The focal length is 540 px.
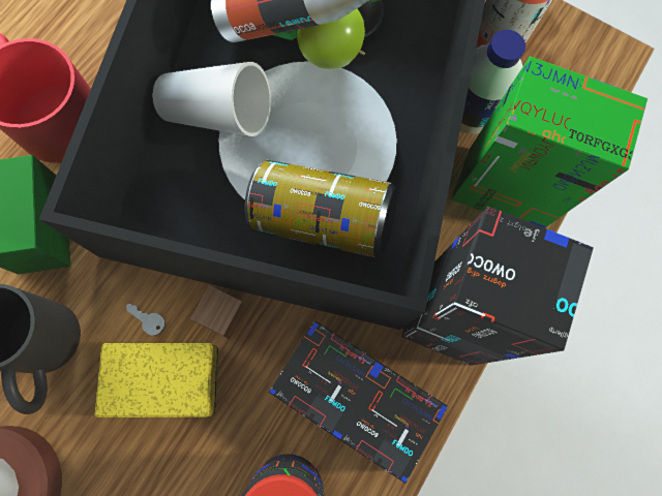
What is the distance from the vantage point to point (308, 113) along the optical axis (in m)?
0.568

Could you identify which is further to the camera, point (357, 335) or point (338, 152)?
point (338, 152)

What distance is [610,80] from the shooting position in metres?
0.600

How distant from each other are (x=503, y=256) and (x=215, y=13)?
32.1cm

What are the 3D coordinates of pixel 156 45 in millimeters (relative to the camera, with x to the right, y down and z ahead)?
(-169, -196, 526)

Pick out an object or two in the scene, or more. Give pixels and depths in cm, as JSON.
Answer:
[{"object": "bottle", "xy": [491, 78], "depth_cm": 48.9}, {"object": "sponge", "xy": [157, 380], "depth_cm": 46.9}, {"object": "can", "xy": [321, 207], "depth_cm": 44.7}, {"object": "block", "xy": [218, 312], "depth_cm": 48.4}]

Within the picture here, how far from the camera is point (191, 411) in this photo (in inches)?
18.23

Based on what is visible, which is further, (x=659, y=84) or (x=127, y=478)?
(x=659, y=84)

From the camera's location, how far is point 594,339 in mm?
1136

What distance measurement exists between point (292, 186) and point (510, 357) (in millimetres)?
219

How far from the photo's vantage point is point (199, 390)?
0.468 meters

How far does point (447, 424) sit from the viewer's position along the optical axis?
501 millimetres

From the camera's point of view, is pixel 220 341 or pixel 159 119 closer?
pixel 220 341

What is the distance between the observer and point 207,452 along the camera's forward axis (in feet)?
1.598

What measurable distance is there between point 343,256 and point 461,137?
182mm

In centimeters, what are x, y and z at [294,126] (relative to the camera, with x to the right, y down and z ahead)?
(-3.8, -12.6, 56.4)

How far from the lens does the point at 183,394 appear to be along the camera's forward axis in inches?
18.37

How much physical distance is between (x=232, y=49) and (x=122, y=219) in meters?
0.218
